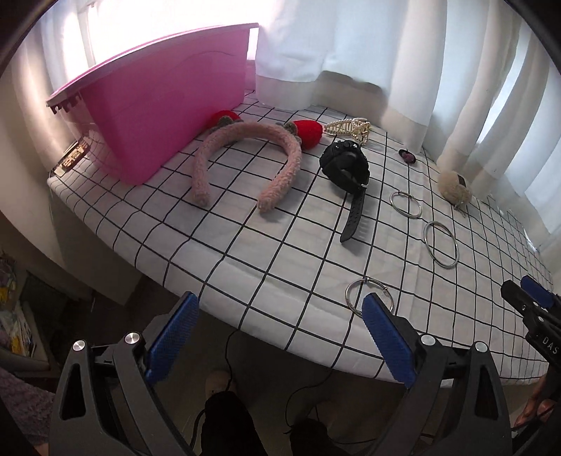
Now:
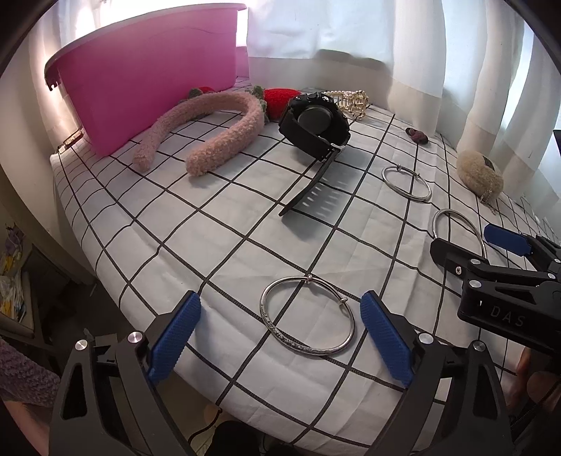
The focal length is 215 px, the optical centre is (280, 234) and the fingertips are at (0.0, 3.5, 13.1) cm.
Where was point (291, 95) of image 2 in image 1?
[318, 131]
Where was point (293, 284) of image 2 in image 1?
[358, 283]
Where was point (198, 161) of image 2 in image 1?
[271, 202]
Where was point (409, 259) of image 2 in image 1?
[413, 259]
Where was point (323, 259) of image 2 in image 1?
[370, 266]
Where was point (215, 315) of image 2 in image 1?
[322, 312]
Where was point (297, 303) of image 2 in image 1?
[363, 293]
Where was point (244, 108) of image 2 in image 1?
[280, 142]
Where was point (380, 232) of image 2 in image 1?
[395, 245]
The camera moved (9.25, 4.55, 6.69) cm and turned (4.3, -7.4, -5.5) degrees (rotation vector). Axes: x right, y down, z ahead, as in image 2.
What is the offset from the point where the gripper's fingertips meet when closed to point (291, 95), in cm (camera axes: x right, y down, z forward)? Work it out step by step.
In image 1: (318, 131)
Lens distortion: large, but it has little effect on this depth
Without the rotation = (318, 131) rotated by (-4.3, 7.4, 5.5) degrees = (355, 152)
Shift in x = 355 - 291 = 64 px
Pixels from centre = 355 - 280 = 75 px
Depth = (focal length * move right - pixels from centre * move ahead) / shift = (215 * 9.25 - 75 * 6.69) / 64 = (1988.75 - 501.75) / 64 = 1487 / 64 = 23.2 cm
Right of the camera ~ 1.4 cm
Down from the camera ~ -17.6 cm
From the fingertips = (right, down, depth) - fingertips = (1.4, -17.6, 23.2) - (0.0, 3.5, 13.1) = (1.4, -21.1, 10.1) cm
If I closed now, would that point be between the fingertips? no
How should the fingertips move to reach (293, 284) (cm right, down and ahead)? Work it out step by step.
In image 1: (358, 283)
Lens distortion: too large to triangulate
Estimated depth ~ 12.3 cm
Right of the camera = (x - centre x) * depth / focal length = (293 - 280) * 12.3 / 215 = 0.7 cm
Down from the camera = (y - centre y) * depth / focal length = (284 - 234) * 12.3 / 215 = 2.9 cm
From the fingertips = (right, down, depth) - fingertips = (0.7, 2.9, 12.3) - (0.0, 3.5, 13.1) = (0.7, -0.6, -0.8) cm
If I closed now, would that point be between the fingertips? yes
